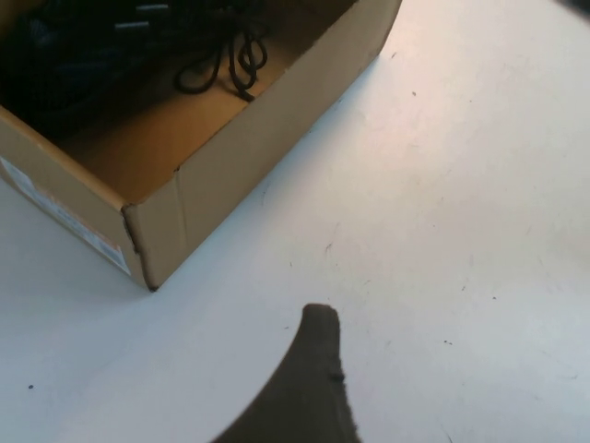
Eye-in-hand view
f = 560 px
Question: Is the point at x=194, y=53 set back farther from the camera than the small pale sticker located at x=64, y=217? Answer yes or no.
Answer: yes

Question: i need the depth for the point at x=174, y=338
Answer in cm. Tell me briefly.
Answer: Roughly 39.0 centimetres.

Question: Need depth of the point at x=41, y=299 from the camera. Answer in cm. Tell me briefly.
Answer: It's roughly 39.2 centimetres from the lens.

